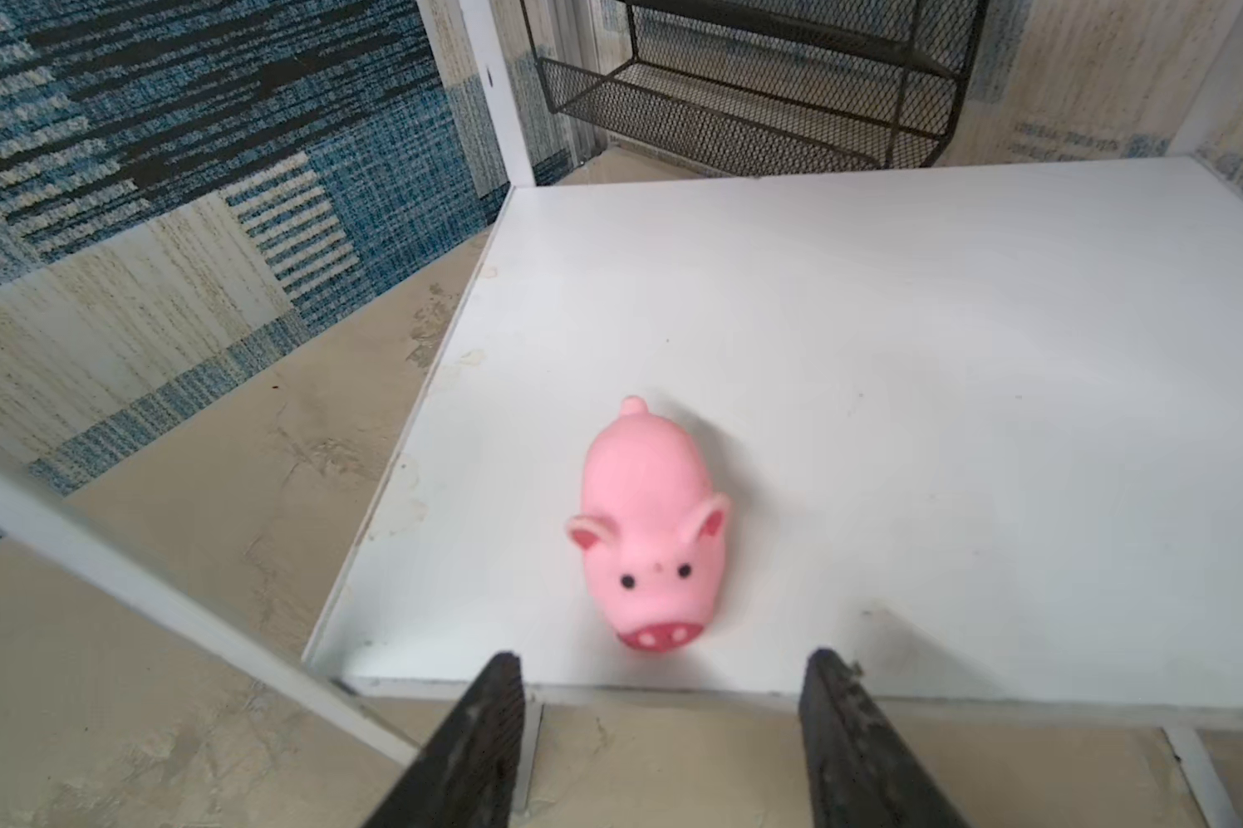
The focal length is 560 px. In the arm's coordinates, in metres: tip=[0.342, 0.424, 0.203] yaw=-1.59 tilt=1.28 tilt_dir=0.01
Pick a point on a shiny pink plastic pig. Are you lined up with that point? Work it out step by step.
Shiny pink plastic pig: at (649, 536)
Where the gripper would land if lowered vertically: (667, 733)
Error right in the picture: about -0.002 m
Error up in the picture: about 0.026 m
Picture right, in the arm's axes = (cos(yaw), sin(yaw)) = (cos(-1.59), sin(-1.59)) = (-0.019, -1.000)
Picture up, in the arm's axes = (-sin(yaw), cos(yaw)) = (1.000, -0.019)
Move = error right * picture right + error up * picture up = -0.002 * (-0.019, -1.000) + 0.026 * (1.000, -0.019) = (0.026, 0.002) m
Goal = tip + move = (0.342, 0.424) + (0.026, 0.002) = (0.368, 0.426) m
Distance to move = sqrt(0.026^2 + 0.002^2) = 0.026 m
Lined up (within 0.02 m)? 0.026 >= 0.02, so no
